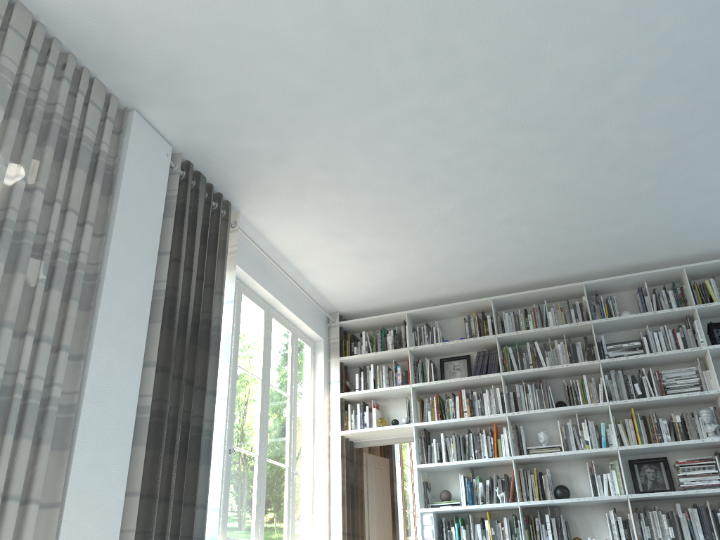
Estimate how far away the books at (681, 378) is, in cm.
527.2
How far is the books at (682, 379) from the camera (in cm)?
526.5
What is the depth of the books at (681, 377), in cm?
528.0
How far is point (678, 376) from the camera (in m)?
5.272
